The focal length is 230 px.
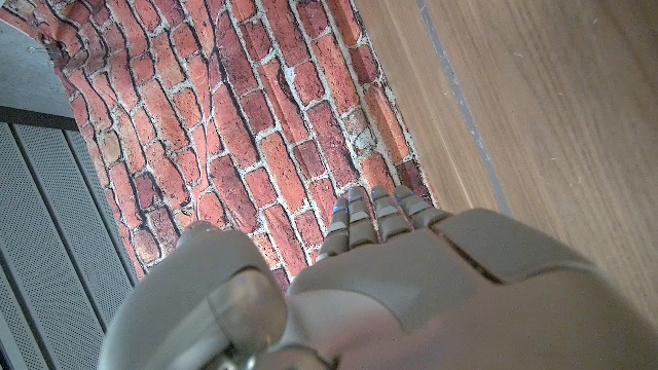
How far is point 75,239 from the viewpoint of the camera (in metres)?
1.142

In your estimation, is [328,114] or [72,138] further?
[72,138]

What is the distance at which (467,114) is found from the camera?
0.285 m

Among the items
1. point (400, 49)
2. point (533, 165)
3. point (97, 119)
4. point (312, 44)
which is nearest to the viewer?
point (533, 165)

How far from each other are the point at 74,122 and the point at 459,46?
6.494 ft

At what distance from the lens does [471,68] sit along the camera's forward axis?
0.243 metres

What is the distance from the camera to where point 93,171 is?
133.8 centimetres

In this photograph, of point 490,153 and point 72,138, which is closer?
point 490,153

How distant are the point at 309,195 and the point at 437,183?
297 millimetres

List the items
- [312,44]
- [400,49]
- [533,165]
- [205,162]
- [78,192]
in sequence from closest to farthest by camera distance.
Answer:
[533,165] → [400,49] → [312,44] → [205,162] → [78,192]

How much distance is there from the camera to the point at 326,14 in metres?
0.552

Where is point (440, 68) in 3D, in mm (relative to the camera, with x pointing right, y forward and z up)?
(154, 302, 149)

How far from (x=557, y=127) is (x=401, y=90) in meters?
0.341

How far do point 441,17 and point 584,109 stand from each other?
0.560 feet

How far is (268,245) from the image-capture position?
1.981 feet

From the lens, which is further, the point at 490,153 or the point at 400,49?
the point at 400,49

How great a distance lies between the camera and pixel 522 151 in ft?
0.723

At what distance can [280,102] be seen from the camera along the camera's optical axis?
563 mm

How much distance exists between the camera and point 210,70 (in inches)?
23.33

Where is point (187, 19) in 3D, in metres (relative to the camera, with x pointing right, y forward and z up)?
(-0.381, 0.639, 0.442)

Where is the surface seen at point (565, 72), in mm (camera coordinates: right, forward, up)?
(163, 154, 73)

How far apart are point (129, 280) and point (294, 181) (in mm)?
1315

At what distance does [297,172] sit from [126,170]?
512mm
